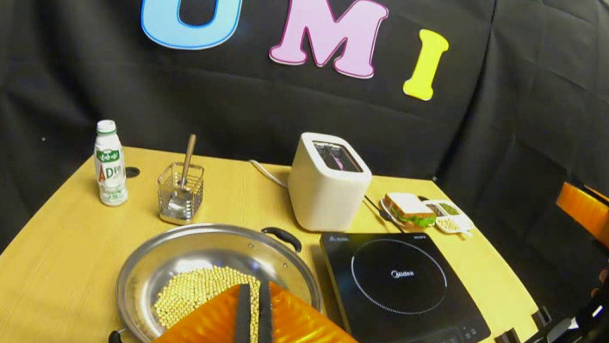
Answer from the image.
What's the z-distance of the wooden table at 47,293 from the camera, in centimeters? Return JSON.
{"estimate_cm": 24.8}
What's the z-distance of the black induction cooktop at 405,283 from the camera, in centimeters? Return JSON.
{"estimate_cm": 41.0}
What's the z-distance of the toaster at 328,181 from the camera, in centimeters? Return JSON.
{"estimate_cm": 52.3}
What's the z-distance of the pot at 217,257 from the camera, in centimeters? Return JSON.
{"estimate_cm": 41.4}
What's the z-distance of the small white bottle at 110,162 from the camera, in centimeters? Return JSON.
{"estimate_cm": 44.5}
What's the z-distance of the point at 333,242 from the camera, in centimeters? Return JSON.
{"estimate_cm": 48.5}
